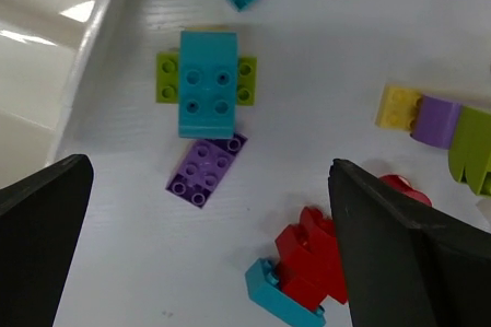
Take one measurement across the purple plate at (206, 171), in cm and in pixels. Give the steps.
True size: about 3.3 cm
Edge pixels: (187, 151), (224, 175)
Apparent size = sqrt((224 - 187)^2 + (175 - 151)^2) = 44 px
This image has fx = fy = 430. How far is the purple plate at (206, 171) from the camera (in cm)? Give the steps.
Depth = focal length * true size / apparent size = 430 * 3.3 / 44 = 32.2 cm
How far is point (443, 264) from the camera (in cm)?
7.0
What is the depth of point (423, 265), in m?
0.077
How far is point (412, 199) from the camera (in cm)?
10.4
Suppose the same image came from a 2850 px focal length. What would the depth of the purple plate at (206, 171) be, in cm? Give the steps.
Depth = focal length * true size / apparent size = 2850 * 3.3 / 44 = 213.8 cm
